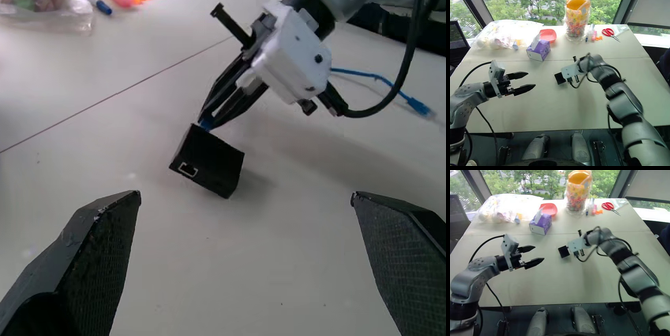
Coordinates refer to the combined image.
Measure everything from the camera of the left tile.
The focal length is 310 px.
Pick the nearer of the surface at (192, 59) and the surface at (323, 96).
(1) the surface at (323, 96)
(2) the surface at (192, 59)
(1) the surface at (323, 96)

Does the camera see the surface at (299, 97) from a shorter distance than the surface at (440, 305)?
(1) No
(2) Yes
(1) No

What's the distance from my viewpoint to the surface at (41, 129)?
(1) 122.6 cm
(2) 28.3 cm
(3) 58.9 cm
(2) 28.3 cm

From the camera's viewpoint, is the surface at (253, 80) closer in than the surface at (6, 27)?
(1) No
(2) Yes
(2) Yes

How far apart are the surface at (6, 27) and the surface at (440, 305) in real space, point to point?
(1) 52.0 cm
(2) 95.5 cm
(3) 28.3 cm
(1) 52.0 cm

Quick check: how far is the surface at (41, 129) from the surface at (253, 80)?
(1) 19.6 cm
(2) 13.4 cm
(1) 19.6 cm

